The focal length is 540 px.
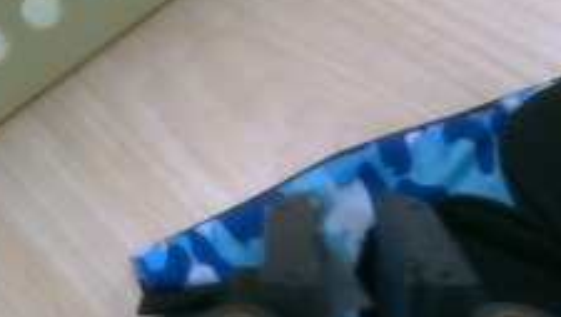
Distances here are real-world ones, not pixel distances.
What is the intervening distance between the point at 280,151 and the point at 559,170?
0.199ft

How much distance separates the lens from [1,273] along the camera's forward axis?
12.0 cm

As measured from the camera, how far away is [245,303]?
7.2cm

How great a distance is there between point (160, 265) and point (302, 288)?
33mm

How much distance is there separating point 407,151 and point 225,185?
0.047 metres

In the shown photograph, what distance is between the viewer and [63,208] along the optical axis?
0.128 meters

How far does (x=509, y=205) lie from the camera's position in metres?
0.091

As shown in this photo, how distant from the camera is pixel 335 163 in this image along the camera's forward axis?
0.099 metres

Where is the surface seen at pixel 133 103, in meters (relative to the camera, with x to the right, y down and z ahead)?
(-0.038, -0.014, 0.143)

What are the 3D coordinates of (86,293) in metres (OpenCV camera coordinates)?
(-0.042, 0.029, 0.116)

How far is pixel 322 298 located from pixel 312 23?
96 mm

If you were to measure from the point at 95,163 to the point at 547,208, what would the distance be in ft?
0.330

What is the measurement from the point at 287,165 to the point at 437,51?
51mm

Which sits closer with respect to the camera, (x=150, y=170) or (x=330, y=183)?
(x=330, y=183)

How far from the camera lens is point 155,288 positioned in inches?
3.69

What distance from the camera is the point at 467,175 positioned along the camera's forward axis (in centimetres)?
10.0

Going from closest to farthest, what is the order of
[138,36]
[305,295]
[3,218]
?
[305,295]
[3,218]
[138,36]

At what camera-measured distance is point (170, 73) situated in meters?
0.147

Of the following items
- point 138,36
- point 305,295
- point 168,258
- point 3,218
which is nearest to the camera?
point 305,295

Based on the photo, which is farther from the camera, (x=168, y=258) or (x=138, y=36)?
(x=138, y=36)

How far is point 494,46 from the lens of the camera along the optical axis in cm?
14.2

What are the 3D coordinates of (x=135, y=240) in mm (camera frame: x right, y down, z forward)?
(-32, 19, 121)

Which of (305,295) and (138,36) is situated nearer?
(305,295)
